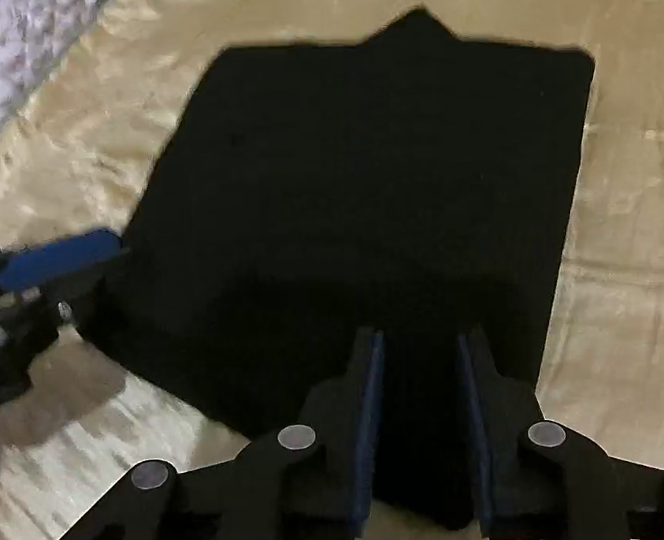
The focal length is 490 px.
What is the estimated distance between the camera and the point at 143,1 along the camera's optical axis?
429 millimetres

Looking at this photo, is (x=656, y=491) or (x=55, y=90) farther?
(x=55, y=90)

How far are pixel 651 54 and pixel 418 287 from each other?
188 mm

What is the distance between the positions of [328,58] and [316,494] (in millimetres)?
207

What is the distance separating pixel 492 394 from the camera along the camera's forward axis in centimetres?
8.6

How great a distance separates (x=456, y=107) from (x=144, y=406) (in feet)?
0.562

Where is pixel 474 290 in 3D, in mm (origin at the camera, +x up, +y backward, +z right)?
(-6, -133, 40)

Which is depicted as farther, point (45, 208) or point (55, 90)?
point (55, 90)

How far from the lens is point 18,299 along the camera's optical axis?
132mm

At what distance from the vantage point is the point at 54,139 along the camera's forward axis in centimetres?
35.2

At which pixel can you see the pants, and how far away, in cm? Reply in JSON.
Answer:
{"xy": [380, 165], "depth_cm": 16.9}

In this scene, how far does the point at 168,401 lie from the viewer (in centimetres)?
17.6

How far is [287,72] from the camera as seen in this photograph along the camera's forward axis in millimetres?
228

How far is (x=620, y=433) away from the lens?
0.367 ft

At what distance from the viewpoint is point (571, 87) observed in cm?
17.5

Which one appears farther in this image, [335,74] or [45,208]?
[45,208]

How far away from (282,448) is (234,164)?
0.494ft

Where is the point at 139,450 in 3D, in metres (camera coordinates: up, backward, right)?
(-0.070, -0.168, -0.076)
